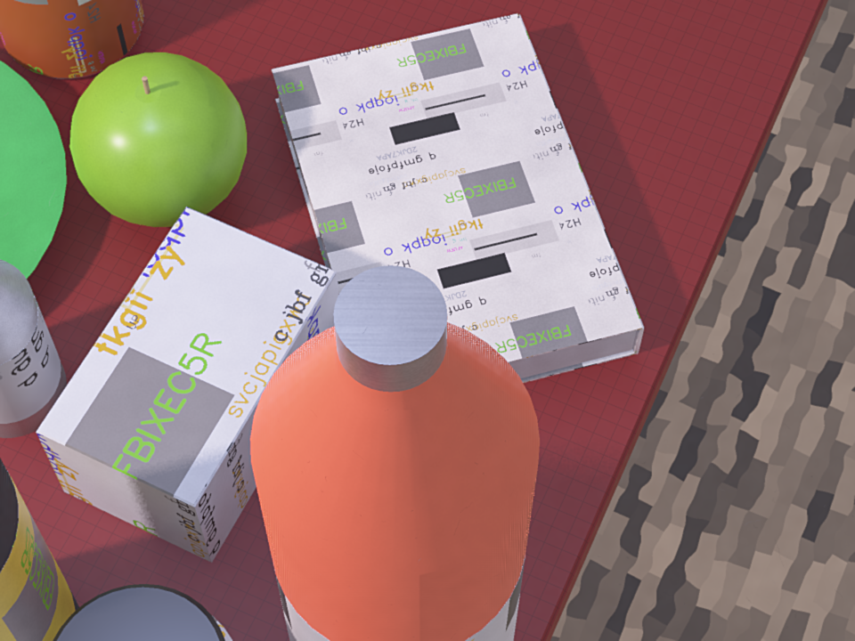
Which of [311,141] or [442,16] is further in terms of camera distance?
[442,16]

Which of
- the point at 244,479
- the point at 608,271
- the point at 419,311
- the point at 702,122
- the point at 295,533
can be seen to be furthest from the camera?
the point at 702,122

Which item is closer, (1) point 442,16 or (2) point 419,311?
(2) point 419,311

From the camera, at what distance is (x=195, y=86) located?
0.781 metres

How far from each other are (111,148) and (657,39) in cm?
29.4

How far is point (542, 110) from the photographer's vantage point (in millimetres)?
831

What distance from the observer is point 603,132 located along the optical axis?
85.6cm

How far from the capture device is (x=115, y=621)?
59.0 centimetres

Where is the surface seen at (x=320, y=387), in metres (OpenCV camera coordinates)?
(-0.030, 0.019, 0.478)

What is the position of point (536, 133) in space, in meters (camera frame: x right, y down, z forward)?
(0.053, -0.091, 0.824)

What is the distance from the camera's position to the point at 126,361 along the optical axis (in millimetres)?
720

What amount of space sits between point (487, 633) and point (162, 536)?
215 millimetres

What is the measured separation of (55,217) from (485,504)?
14.94 inches

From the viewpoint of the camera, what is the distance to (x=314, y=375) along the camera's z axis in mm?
482

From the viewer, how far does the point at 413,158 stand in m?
0.817

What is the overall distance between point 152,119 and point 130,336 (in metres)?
0.106

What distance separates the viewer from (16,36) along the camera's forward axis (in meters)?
0.845
